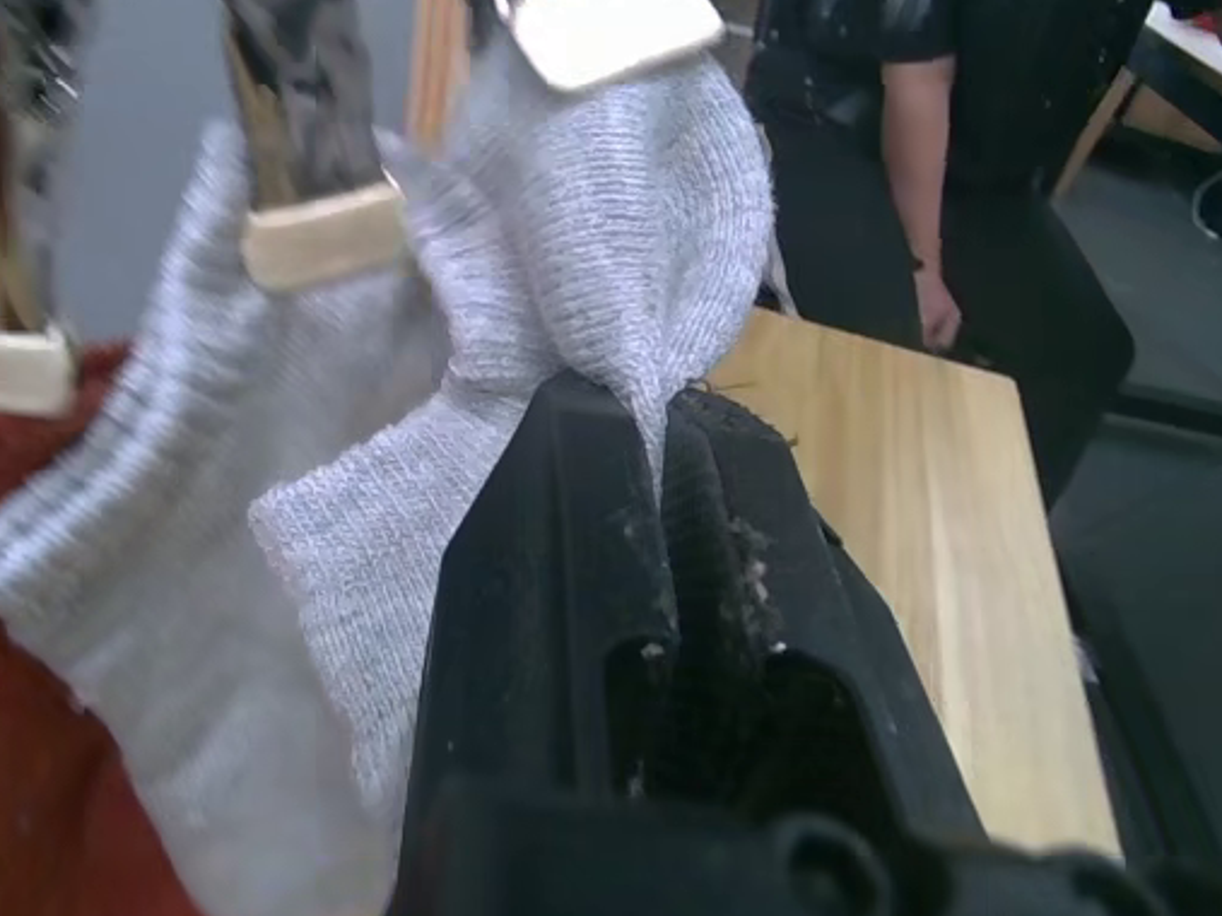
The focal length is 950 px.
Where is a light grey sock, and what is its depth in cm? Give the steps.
Position in the image: (586, 227)
Endpoints: (323, 681), (673, 68)
Apparent size = sqrt((673 - 323)**2 + (681 - 68)**2) = 706 px
Real size ~ 7.3 cm
Distance from the camera = focal length * real size / apparent size = 950 * 7.3 / 706 = 9.8 cm
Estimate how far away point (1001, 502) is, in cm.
41.3
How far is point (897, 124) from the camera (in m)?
0.993
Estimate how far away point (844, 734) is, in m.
0.060
